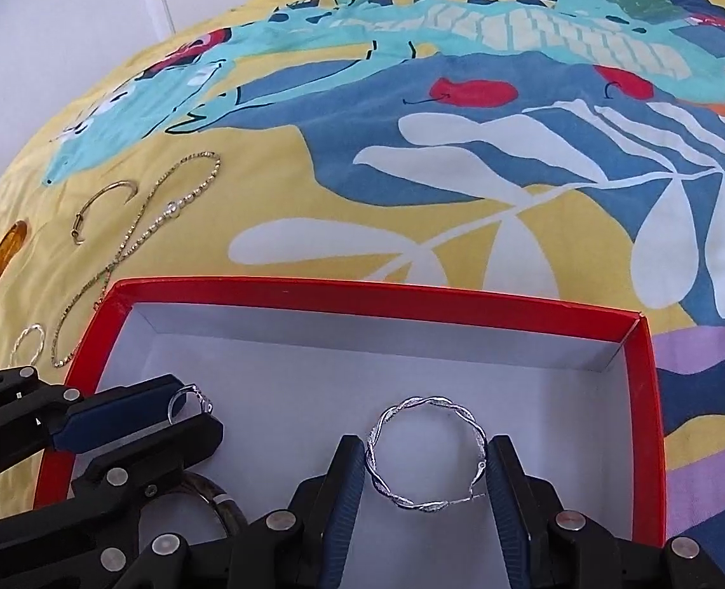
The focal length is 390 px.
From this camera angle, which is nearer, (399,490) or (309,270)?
(399,490)

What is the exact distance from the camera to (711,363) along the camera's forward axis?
0.343 feet

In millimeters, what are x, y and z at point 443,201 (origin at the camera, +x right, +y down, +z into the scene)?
(36, -44, 176)

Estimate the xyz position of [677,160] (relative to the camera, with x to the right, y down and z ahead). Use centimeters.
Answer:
(18.4, -9.1, 17.2)

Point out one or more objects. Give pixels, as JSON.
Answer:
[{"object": "twisted silver hoop", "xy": [426, 463]}]

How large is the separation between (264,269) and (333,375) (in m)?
0.063

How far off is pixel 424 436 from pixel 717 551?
11.3cm

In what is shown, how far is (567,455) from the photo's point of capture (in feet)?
0.337

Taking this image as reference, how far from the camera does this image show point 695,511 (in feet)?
0.256

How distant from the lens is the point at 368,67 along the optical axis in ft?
0.989

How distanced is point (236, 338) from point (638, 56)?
1.538 feet

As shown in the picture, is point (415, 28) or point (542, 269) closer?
point (542, 269)

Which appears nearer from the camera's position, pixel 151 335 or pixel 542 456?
pixel 542 456

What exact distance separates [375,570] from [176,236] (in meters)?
0.194

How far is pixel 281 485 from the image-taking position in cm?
11.8

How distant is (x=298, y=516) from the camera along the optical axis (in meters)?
0.076

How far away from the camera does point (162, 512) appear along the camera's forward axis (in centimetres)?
11.9

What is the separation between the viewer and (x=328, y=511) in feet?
0.260
